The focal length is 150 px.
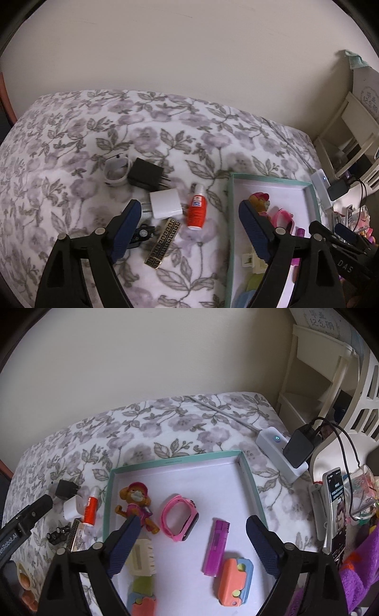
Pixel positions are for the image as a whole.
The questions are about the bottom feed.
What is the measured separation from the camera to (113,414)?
0.371 m

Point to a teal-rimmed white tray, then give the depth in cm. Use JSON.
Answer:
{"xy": [174, 462], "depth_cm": 23.9}

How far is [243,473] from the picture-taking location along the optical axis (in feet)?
0.769

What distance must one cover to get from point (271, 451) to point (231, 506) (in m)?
0.130

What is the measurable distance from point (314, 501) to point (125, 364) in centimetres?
55.7

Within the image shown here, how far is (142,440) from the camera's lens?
29.9 centimetres

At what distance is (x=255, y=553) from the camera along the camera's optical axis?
174mm

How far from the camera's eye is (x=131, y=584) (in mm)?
158

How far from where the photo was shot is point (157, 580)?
0.533 feet

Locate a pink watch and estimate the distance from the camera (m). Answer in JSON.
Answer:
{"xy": [180, 517], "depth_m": 0.210}

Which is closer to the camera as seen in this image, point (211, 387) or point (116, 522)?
point (116, 522)

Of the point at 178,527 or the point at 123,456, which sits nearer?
the point at 178,527

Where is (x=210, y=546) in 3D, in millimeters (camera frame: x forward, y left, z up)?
(185, -26, -100)

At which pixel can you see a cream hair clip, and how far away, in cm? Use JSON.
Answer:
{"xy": [141, 557], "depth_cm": 15.6}

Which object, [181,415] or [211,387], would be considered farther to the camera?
[211,387]

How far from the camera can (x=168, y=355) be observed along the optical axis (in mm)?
292

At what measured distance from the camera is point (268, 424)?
305 mm

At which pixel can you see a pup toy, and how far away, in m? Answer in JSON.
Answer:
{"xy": [137, 502], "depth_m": 0.193}

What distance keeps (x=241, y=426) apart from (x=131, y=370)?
343 mm

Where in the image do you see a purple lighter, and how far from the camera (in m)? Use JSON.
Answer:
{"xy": [217, 547], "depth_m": 0.176}

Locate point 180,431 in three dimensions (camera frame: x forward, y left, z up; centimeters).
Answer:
(30.3, 2.5, 9.2)

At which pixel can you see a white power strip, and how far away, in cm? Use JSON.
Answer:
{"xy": [280, 452], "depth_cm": 22.6}

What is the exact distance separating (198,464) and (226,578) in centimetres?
18.4
